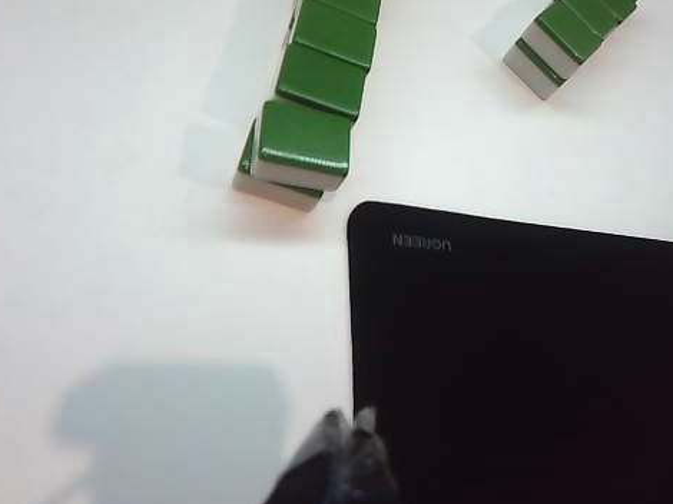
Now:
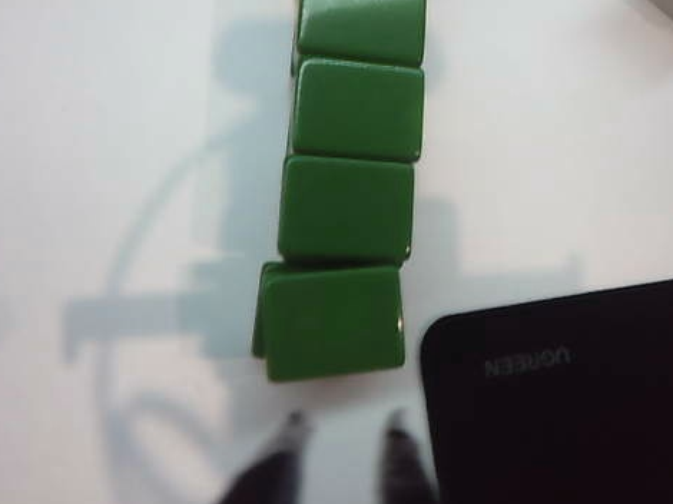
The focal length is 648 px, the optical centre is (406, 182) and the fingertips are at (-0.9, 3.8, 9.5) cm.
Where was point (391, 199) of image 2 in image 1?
[350, 83]
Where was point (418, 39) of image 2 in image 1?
[376, 11]
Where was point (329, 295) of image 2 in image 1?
[306, 120]
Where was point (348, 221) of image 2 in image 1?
[323, 85]
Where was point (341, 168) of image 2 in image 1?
[321, 57]
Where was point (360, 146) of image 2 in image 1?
[334, 50]
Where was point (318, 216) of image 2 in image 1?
[304, 77]
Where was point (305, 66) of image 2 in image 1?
out of view
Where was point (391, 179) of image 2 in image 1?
[351, 73]
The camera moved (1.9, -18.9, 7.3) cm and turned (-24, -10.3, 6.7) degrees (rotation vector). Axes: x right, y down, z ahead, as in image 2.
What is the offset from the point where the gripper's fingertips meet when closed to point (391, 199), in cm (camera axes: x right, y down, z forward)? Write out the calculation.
Match in image 1: (350, 83)
Lens distortion: small
Corrected for the turn = (350, 83) rotated by (24, 10.3, -6.7) degrees = (438, -232)
Shift in y = -232 - 199 = -431 px
Pixels from centre = -232 - 182 = -414 px
Depth = (focal length · move down - pixels from centre · move ahead) / shift = (648 · (-18.9) - (-414) · 7.3) / (-431) = (-12247.2 - (-3022.2)) / (-431) = -9225 / (-431) = 21.4 cm
Right of the camera = (x - centre x) · depth / focal length = (391 - 406) · 21.4 / 648 = -0.5 cm
Down from the camera = (y - centre y) · depth / focal length = (199 - 182) · 21.4 / 648 = 0.6 cm
From the fingertips = (right, down, depth) - fingertips = (-0.5, 0.6, 21.4) - (-0.9, 3.8, 9.5) = (0.4, -3.2, 11.9) cm
Would the fingertips close on that exact spot? no
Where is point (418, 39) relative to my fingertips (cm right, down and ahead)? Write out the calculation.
Match in image 1: (376, 11)
Lens distortion: small
Corrected for the turn = (376, 11) rotated by (24, 10.3, -6.7) degrees = (458, -342)
Shift in y = -342 - 39 = -381 px
Pixels from centre = -342 - 182 = -524 px
Depth = (focal length · move down - pixels from centre · move ahead) / shift = (648 · (-18.9) - (-524) · 7.3) / (-381) = (-12247.2 - (-3825.2)) / (-381) = -8422 / (-381) = 22.1 cm
Right of the camera = (x - centre x) · depth / focal length = (418 - 406) · 22.1 / 648 = 0.4 cm
Down from the camera = (y - centre y) · depth / focal length = (39 - 182) · 22.1 / 648 = -4.9 cm
From the fingertips = (right, down, depth) - fingertips = (0.4, -4.9, 22.1) - (-0.9, 3.8, 9.5) = (1.3, -8.7, 12.6) cm
Would the fingertips close on that exact spot? no
